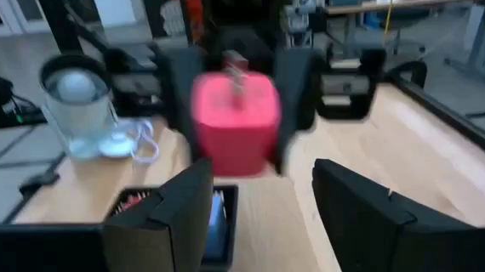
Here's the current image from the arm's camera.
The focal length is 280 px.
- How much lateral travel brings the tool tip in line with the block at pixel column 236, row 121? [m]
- 0.010 m to the left
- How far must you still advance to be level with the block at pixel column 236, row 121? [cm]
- 0.5 cm
